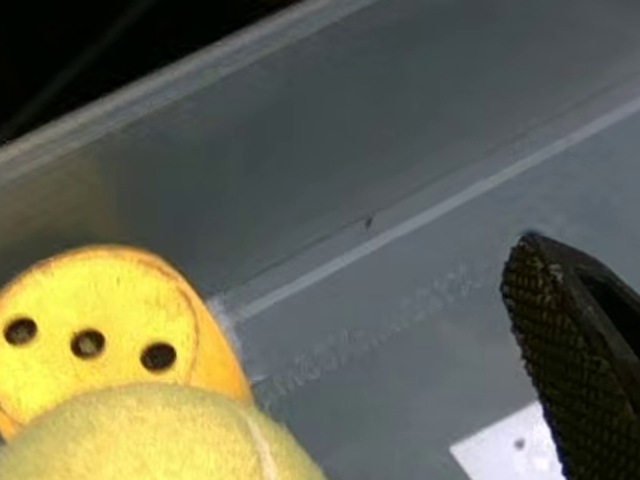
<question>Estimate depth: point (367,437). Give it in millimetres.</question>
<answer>257 millimetres</answer>
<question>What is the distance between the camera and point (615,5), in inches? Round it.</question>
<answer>11 inches</answer>
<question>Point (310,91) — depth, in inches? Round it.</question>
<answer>10 inches</answer>
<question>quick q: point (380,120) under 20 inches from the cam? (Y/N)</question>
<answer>Y</answer>
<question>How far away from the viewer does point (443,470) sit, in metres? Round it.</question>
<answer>0.25 metres</answer>
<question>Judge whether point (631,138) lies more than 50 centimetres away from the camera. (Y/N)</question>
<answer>N</answer>
